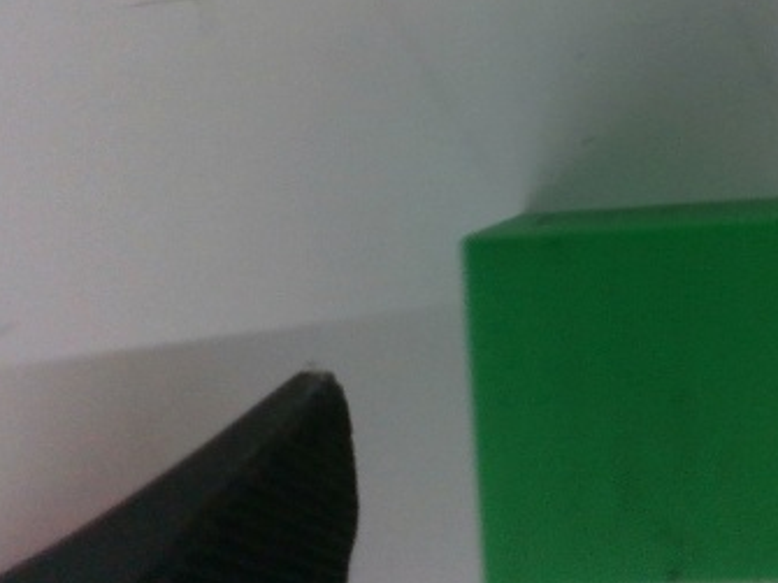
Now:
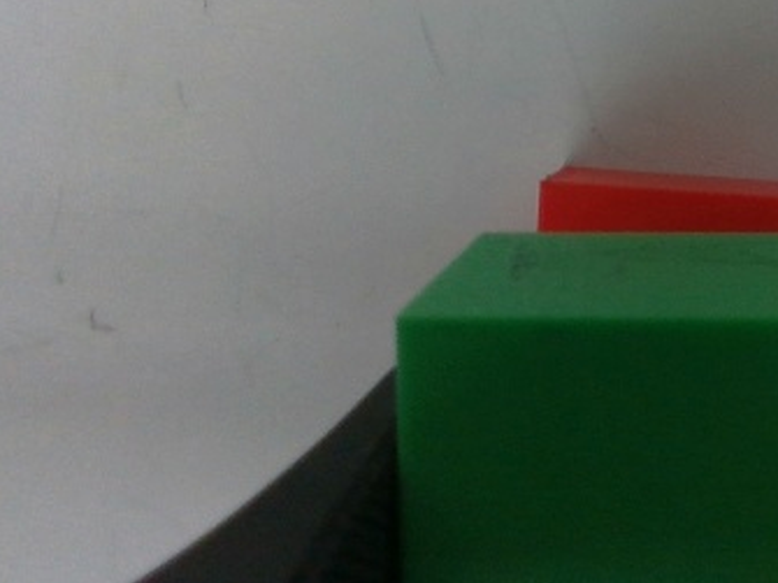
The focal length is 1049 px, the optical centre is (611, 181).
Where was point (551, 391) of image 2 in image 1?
moved
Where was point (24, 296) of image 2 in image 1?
out of view
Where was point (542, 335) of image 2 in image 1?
moved
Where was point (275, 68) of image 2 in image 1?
out of view
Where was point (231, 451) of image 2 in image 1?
out of view
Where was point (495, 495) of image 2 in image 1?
moved
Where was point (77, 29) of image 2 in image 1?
out of view
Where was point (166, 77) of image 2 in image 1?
out of view
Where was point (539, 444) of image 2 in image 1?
moved
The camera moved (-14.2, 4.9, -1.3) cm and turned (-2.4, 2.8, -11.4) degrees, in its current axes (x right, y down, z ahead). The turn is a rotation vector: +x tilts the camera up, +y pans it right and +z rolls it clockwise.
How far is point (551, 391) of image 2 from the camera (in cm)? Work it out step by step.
Match in image 1: it moved, so can't triangulate
Depth by eye ~ 9.9 cm
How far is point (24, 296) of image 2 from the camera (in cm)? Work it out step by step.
Match in image 1: out of view, so can't triangulate
Depth by eye ~ 21.5 cm
